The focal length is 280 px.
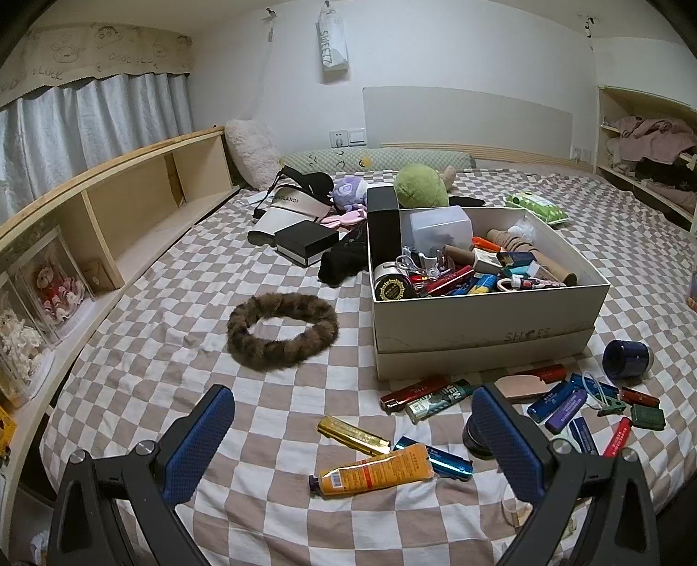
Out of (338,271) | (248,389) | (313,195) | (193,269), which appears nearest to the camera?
(248,389)

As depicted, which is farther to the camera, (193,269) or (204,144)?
(204,144)

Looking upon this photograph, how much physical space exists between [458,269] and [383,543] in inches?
12.64

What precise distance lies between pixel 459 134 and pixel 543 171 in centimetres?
46.0

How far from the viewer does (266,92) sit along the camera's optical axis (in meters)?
1.107

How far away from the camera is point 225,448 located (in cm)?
23.8

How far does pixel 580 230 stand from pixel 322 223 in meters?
0.755

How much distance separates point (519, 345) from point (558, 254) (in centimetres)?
19.0

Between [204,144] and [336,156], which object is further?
[336,156]

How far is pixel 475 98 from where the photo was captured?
107.1cm

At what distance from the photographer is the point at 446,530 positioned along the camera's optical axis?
0.158m

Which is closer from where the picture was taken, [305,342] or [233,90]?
[305,342]

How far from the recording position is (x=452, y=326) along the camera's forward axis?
0.911 ft

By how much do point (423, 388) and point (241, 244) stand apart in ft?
1.818

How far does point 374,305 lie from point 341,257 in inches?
10.00

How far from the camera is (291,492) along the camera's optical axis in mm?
201

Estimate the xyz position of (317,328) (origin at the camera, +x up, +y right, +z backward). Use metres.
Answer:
(-0.060, -0.041, -0.372)

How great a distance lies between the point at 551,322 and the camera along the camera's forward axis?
26.9 centimetres

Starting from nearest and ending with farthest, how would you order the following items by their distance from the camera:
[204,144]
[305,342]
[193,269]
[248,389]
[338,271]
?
[248,389]
[305,342]
[338,271]
[193,269]
[204,144]

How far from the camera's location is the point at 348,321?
424 mm

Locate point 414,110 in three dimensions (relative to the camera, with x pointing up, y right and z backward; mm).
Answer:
(829, 309, -1144)

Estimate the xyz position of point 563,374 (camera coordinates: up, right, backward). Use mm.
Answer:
(-110, 274, -271)

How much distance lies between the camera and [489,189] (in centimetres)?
91.3
